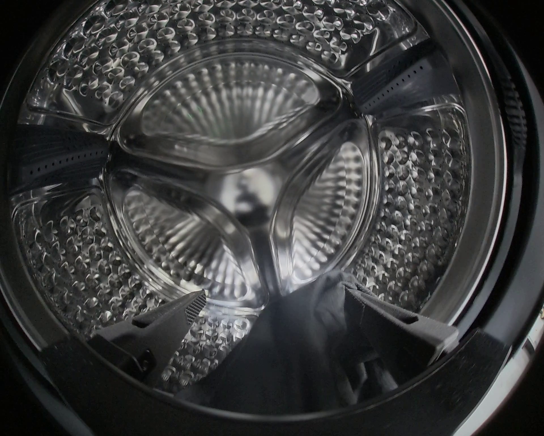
Compute the depth of the surface at column 364, row 141 in camera coordinates. Roughly 211 mm.
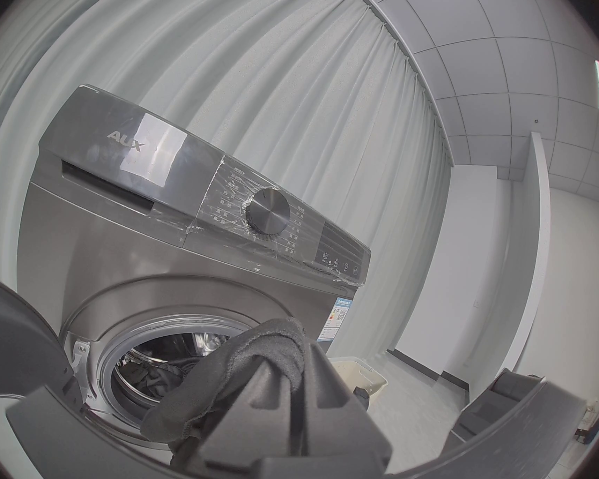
Compute the depth of the surface at column 446, row 284 in camera coordinates. Roughly 1883 mm.
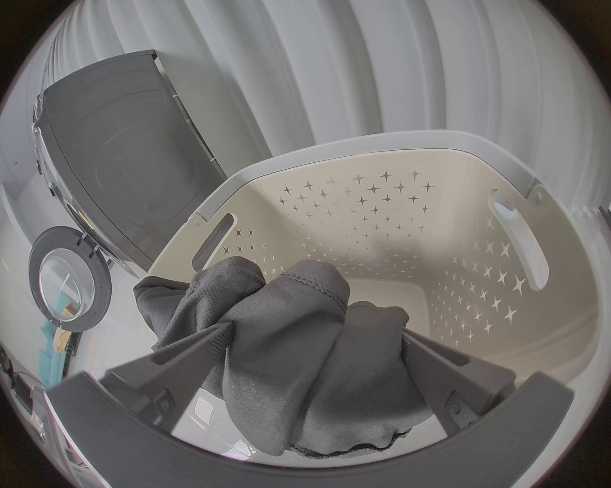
Compute the depth of the surface at column 331, row 98 in camera coordinates. Roughly 324 mm.
